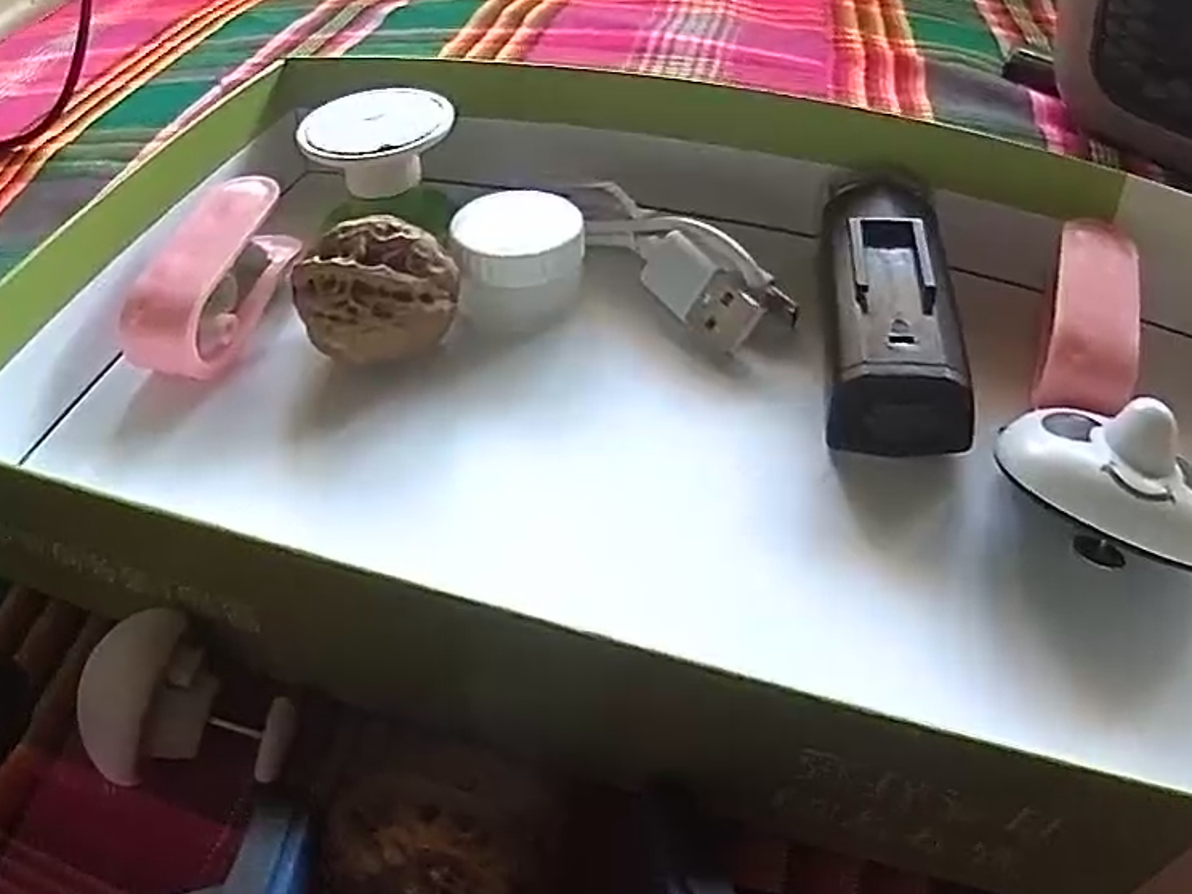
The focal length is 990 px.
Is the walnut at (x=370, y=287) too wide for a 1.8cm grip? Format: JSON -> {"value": true}
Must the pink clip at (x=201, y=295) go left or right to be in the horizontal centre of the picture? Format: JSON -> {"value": "right"}
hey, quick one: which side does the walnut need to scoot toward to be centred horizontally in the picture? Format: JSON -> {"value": "right"}
